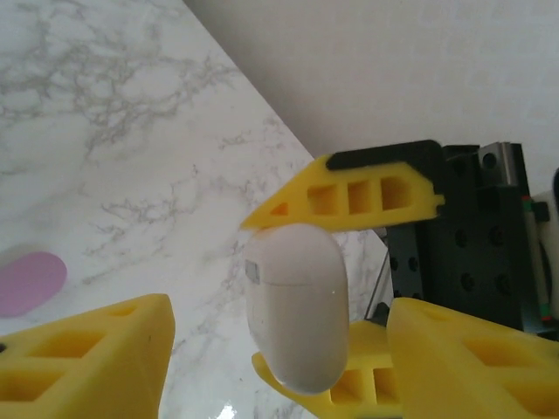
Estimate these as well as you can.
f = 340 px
Input: which one is more distant the white oval charging case at pixel (292, 314) or pixel (329, 89)
Output: pixel (329, 89)
Input: Tell me the distance from the viewpoint to pixel (268, 58).
Output: 720 millimeters
Input: In terms of distance to the camera, which is greater: pixel (314, 402) or pixel (163, 178)?
Output: pixel (163, 178)
Input: Find the depth of pixel (235, 239).
Output: 468 millimeters
Input: Calculate the distance from the white oval charging case at pixel (292, 314) to pixel (163, 178).
Output: 395 millimeters
Input: Give me the direct distance from pixel (329, 89) to pixel (314, 402).
Output: 670 millimeters
Input: At what distance from the camera does pixel (465, 31) appear?
Output: 548 millimeters
